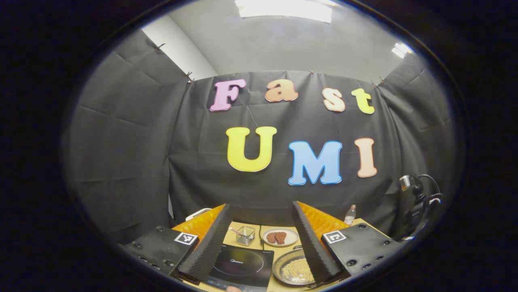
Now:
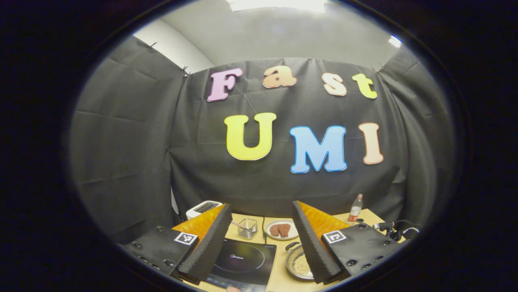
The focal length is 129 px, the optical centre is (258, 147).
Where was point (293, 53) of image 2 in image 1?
[296, 66]
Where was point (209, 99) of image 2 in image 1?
[211, 108]
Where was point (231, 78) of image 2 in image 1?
[235, 88]
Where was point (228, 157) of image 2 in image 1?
[228, 168]
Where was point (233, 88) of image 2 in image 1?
[236, 99]
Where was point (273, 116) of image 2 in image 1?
[274, 130]
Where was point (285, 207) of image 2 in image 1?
[281, 216]
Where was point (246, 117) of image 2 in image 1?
[247, 130]
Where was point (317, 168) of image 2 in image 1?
[313, 181]
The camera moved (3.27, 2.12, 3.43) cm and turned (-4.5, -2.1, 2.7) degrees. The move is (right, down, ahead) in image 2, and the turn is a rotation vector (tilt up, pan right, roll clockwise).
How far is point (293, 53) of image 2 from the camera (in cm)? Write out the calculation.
Match in image 1: (296, 66)
Lens distortion: too large to triangulate
Depth by eye ~ 174.0 cm
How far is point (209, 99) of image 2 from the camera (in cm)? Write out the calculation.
Match in image 1: (211, 108)
Lens distortion: too large to triangulate
Depth by eye ~ 93.1 cm
